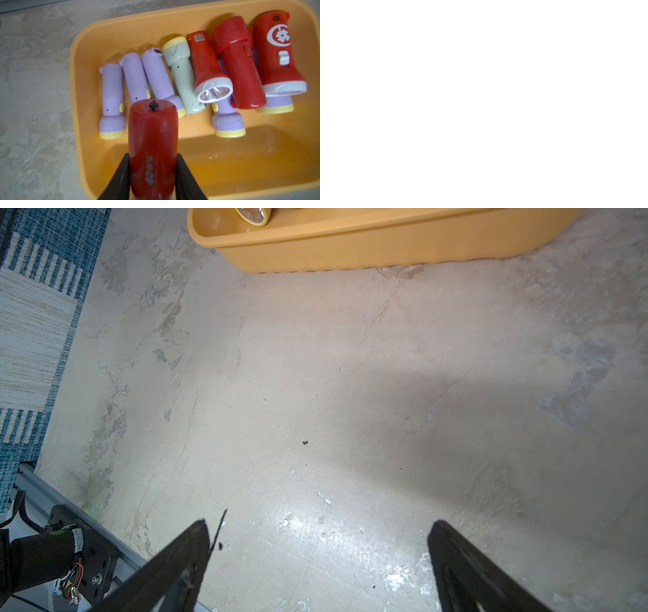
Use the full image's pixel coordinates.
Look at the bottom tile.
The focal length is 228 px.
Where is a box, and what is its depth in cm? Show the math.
Position in the image: (350, 246)
Edge pixels: (194, 241), (551, 241)
Size in pixels = 551 − 194 = 357 px
Real size ≈ 30.7 cm
Depth = focal length × real size / size in pixels = 228 × 30.7 / 357 = 19.6 cm
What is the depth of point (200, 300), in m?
0.33
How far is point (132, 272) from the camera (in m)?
0.43
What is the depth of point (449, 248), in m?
0.18
